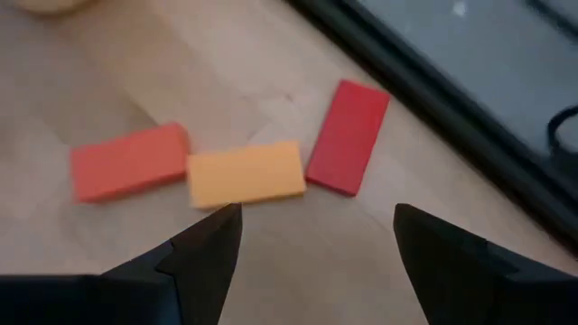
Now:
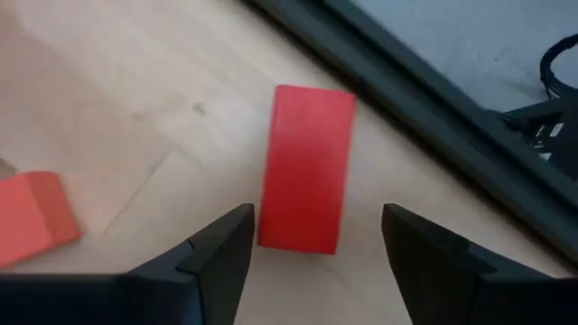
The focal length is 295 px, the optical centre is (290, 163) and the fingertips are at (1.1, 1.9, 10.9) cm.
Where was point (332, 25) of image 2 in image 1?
[384, 47]
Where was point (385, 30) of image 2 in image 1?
[419, 54]
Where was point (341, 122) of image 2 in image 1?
[378, 111]
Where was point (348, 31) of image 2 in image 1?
[394, 52]
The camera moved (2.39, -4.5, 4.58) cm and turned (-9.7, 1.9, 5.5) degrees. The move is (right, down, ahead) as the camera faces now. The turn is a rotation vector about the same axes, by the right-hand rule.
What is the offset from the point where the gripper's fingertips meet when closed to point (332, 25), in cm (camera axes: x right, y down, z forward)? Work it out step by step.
Match in image 1: (384, 47)
Lens distortion: small
Corrected for the turn = (384, 47) rotated by (9.7, -1.9, -5.5) degrees = (366, -23)
Shift in y = -23 - 25 = -48 px
Pixels from centre = -23 - 163 = -186 px
Depth = (focal length · move down - pixels from centre · move ahead) / shift = (295 · (-4.5) - (-186) · 4.58) / (-48) = (-1327.5 - (-851.88)) / (-48) = -475.62 / (-48) = 9.9 cm
Right of the camera = (x - centre x) · depth / focal length = (332 - 290) · 9.9 / 295 = 1.4 cm
Down from the camera = (y - centre y) · depth / focal length = (25 - 163) · 9.9 / 295 = -4.6 cm
From the fingertips = (right, down, depth) - fingertips = (1.4, -4.6, 9.9) - (1.1, 1.9, 10.9) = (0.3, -6.5, -1.0) cm
Between the fingers? no
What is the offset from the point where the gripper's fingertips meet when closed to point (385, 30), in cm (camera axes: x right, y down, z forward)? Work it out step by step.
Match in image 1: (419, 54)
Lens distortion: small
Corrected for the turn = (419, 54) rotated by (9.7, -1.9, -5.5) degrees = (404, -18)
Shift in y = -18 - 30 = -48 px
Pixels from centre = -18 - 163 = -181 px
Depth = (focal length · move down - pixels from centre · move ahead) / shift = (295 · (-4.5) - (-181) · 4.58) / (-48) = (-1327.5 - (-828.98)) / (-48) = -498.52 / (-48) = 10.4 cm
Right of the camera = (x - centre x) · depth / focal length = (385 - 290) · 10.4 / 295 = 3.3 cm
Down from the camera = (y - centre y) · depth / focal length = (30 - 163) · 10.4 / 295 = -4.7 cm
From the fingertips = (right, down, depth) - fingertips = (3.3, -4.7, 10.4) - (1.1, 1.9, 10.9) = (2.2, -6.6, -0.5) cm
Between the fingers? no
